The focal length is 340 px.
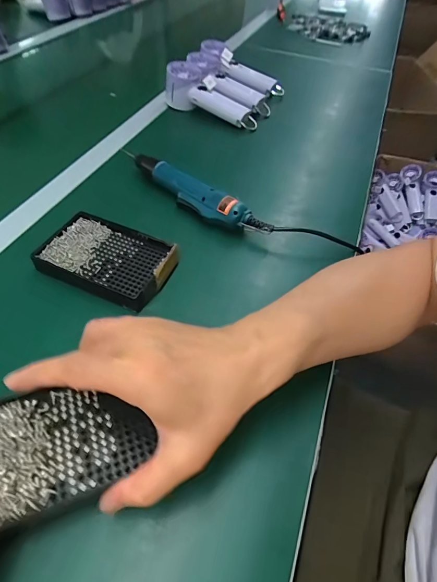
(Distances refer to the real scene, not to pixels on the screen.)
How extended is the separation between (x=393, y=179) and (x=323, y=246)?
3.045 feet

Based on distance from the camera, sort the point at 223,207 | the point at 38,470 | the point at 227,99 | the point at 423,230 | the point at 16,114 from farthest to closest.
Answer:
the point at 16,114, the point at 423,230, the point at 227,99, the point at 223,207, the point at 38,470

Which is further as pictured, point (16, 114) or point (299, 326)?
point (16, 114)

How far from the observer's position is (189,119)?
2.235ft

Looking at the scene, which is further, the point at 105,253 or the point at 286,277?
the point at 286,277

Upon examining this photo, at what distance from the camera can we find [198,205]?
453mm

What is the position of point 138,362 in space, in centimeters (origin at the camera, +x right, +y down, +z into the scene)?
(-4.8, 4.3, 20.9)

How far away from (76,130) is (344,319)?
4.708 feet

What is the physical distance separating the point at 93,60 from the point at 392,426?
137.9cm

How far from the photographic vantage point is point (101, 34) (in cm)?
113.8

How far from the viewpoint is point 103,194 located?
21.79 inches

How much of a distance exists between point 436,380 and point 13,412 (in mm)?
808

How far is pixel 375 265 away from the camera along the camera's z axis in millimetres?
337

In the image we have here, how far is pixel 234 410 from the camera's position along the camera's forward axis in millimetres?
230

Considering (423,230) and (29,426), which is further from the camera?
(423,230)

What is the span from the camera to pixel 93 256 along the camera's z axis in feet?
1.274

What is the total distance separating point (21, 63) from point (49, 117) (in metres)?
0.202

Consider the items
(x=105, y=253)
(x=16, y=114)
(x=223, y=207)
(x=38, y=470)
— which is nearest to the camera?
(x=38, y=470)

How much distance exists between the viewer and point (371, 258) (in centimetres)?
34.8

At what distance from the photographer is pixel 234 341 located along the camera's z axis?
9.85 inches

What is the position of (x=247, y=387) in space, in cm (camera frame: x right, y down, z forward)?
(2.0, 6.6, 23.5)

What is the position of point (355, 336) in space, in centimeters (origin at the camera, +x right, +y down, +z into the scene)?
(11.7, 3.9, 29.4)

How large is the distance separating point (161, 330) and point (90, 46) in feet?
4.211
